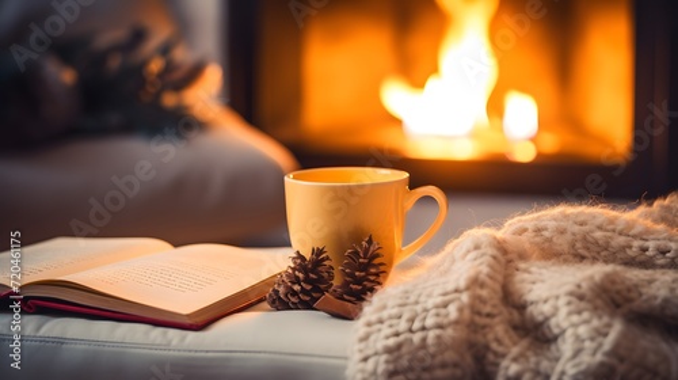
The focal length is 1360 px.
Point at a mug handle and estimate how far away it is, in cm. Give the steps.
Location: (434, 224)
Opposite edges: (396, 262), (434, 186)
Size in the image = sqrt((434 - 396)^2 + (262 - 186)^2) = 85 px
Physical size: about 6.4 cm
Distance from the camera = focal length * physical size / size in the image = 1360 * 6.4 / 85 = 102.4 cm
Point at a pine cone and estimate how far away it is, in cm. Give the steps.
Location: (303, 281)
Opposite edges: (273, 307), (328, 257)
Size in the image = sqrt((328 - 273)^2 + (307 - 257)^2) = 74 px
Physical size: about 5.2 cm
Distance from the camera = focal length * physical size / size in the image = 1360 * 5.2 / 74 = 95.6 cm
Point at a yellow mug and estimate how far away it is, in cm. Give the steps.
Location: (355, 211)
Opposite edges: (286, 208), (445, 216)
Size in the image = sqrt((445 - 286)^2 + (216 - 208)^2) = 159 px
Physical size: about 11.4 cm
Distance from the camera = focal length * physical size / size in the image = 1360 * 11.4 / 159 = 97.5 cm
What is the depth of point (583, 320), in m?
0.812
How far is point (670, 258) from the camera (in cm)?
88.9
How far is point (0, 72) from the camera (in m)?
1.551
